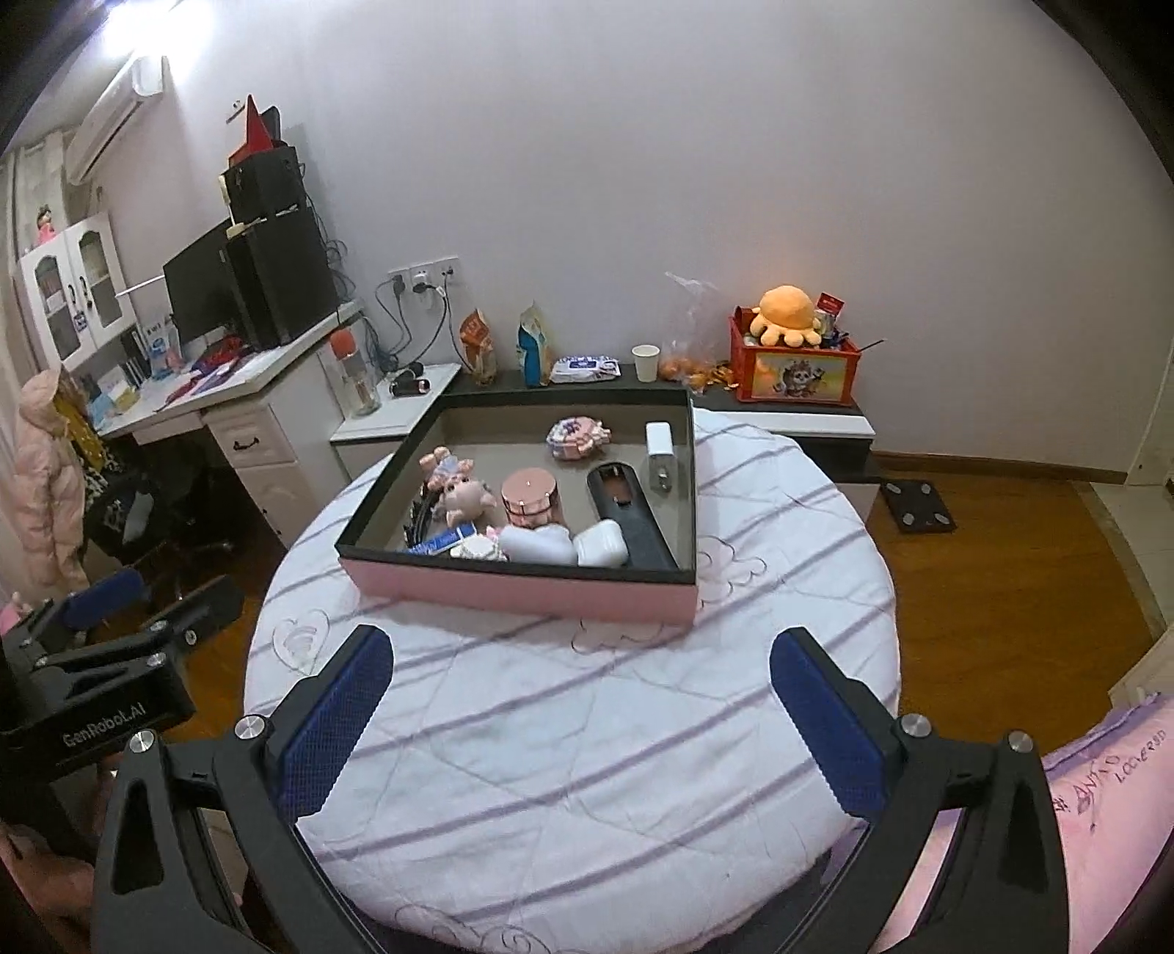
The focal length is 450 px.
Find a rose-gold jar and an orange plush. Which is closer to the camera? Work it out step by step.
Rose-gold jar: at (527, 492), depth ≈ 35.2 cm
Orange plush: at (784, 312), depth ≈ 95.8 cm
Depths: 35.2 < 95.8
Answer: rose-gold jar
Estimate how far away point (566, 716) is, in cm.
26.9
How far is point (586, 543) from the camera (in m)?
0.342
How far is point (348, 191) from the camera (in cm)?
99.7
